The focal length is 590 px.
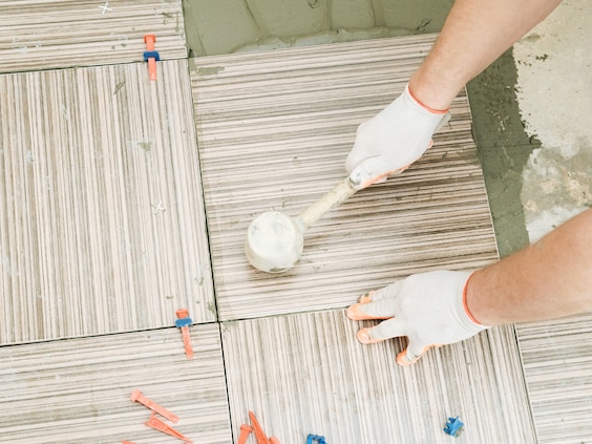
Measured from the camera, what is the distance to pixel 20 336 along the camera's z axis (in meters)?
1.20

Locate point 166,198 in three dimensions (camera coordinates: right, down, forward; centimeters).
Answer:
(-28, -5, 128)

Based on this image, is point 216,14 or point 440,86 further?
point 216,14

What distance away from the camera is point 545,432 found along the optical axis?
4.05ft

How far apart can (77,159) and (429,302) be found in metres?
0.80

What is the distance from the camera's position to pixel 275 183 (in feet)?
4.25

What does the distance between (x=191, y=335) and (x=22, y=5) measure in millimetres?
848

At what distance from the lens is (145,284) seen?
4.06 ft

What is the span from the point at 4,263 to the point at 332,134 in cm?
75

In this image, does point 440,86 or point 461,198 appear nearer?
point 440,86

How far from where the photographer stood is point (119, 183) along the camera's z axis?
4.20 feet

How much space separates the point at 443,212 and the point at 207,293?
54cm

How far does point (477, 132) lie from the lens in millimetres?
1370

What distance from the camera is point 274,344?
48.5 inches

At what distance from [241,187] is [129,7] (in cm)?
50

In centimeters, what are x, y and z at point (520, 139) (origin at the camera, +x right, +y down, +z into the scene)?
(52, -19, 138)

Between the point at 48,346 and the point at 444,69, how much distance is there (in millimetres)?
938

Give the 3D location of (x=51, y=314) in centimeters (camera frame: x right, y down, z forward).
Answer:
(-50, 19, 121)

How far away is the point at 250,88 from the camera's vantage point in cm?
134

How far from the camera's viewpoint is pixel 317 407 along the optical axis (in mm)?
1210
